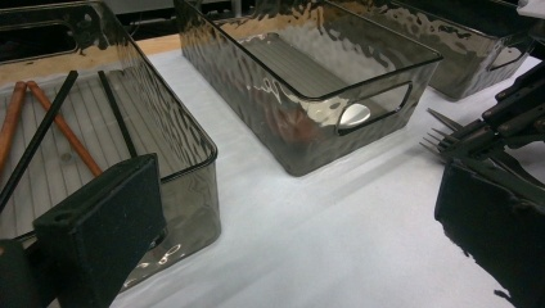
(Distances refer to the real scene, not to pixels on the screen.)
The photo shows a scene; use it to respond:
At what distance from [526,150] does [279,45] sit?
313 mm

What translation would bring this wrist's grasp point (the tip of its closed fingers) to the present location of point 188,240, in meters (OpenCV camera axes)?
(-0.059, 0.043, 0.050)

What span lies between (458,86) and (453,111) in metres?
0.030

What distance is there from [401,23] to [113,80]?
1.148 feet

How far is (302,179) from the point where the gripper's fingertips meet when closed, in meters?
0.117

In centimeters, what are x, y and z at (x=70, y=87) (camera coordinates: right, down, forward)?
(-20.2, -6.7, 27.6)

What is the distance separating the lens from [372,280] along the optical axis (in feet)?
0.570

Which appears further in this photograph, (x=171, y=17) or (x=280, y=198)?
(x=171, y=17)

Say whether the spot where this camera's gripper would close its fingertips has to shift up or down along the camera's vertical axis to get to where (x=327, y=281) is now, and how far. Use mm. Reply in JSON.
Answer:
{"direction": "down", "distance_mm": 71}

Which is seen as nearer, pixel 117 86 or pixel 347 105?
pixel 347 105

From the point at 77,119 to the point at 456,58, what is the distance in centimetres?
39.8

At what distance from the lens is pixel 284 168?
23.4 centimetres

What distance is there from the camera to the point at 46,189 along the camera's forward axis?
0.202 meters

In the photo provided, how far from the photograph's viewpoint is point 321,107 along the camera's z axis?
184mm

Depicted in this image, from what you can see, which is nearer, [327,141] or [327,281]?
[327,281]

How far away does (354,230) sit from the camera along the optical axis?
19.8 centimetres

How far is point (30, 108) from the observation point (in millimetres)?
264

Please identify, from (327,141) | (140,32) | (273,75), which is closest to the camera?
(273,75)

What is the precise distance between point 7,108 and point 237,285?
0.279 metres

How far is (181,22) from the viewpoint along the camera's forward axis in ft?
1.063

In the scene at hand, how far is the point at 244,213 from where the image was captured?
202mm

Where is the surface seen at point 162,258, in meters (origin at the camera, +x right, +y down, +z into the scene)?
(-0.063, 0.059, 0.158)

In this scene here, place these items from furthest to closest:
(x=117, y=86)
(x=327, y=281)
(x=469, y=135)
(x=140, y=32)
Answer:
(x=140, y=32) → (x=117, y=86) → (x=469, y=135) → (x=327, y=281)

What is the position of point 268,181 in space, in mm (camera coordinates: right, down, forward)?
(-4, 22, 224)

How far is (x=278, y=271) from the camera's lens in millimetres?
174

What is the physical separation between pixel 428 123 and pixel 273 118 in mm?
182

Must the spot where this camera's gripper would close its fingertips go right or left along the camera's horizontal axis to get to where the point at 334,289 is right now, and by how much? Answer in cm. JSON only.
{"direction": "right", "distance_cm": 2.8}
